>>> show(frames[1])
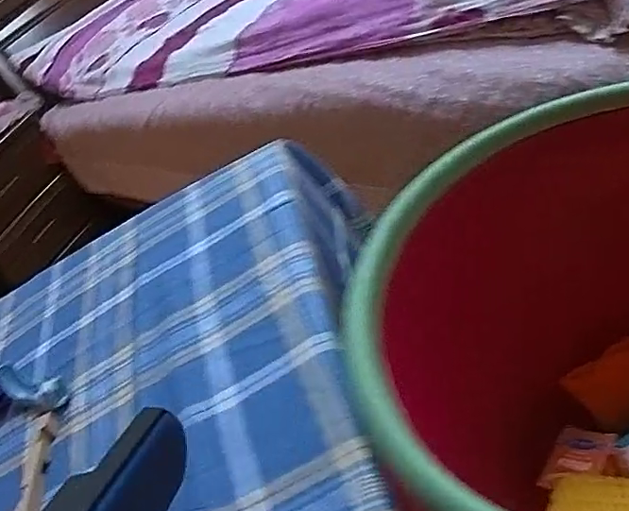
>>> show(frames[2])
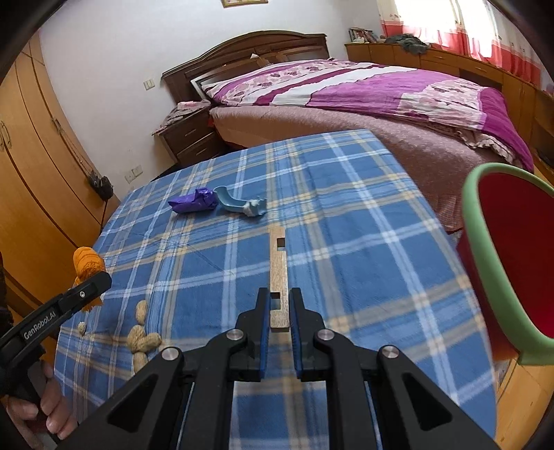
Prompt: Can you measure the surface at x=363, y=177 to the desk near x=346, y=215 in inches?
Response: 2.8 in.

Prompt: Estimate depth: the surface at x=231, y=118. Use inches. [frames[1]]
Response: 38.4 in.

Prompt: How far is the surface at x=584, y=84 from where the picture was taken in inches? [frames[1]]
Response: 21.3 in.

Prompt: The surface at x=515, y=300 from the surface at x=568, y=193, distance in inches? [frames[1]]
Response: 2.9 in.

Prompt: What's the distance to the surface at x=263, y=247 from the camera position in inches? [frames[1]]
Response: 14.6 in.

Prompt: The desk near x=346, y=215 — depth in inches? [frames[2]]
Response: 8.0 in.

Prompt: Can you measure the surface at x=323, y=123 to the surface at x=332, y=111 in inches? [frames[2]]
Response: 2.7 in.

